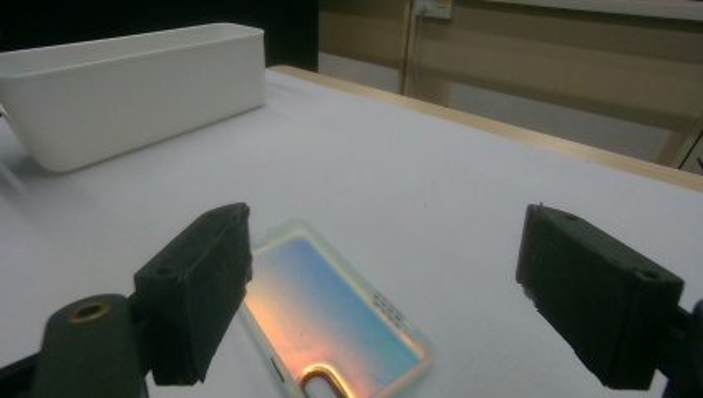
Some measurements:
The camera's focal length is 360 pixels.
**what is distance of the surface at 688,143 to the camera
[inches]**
approx. 49.0 in

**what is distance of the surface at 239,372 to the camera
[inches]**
approx. 7.4 in

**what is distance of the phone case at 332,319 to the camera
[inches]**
approx. 8.6 in

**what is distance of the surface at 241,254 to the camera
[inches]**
approx. 3.4 in

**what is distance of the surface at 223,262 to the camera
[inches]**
approx. 3.0 in

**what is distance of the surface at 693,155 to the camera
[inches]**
approx. 49.4 in

